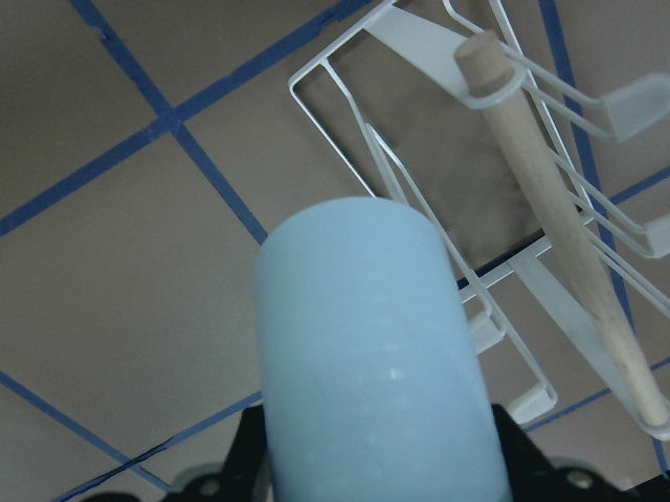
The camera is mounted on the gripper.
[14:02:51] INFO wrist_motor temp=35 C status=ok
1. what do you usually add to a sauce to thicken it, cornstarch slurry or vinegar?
cornstarch slurry
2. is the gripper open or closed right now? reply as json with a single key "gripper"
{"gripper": "closed"}
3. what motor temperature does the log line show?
35 c
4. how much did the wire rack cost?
can't tell from the photo
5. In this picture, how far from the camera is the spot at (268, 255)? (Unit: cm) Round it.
I'd estimate 16 cm.
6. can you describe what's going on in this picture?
a pale blue-green, cup-like object is up close to the camera, with dark gripper parts on either side of it. behind it is a white wire rack with a wooden rod along it. the surface underneath is tan tile with blue lines between the tiles.
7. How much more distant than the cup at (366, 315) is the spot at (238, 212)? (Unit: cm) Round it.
By about 21 cm.
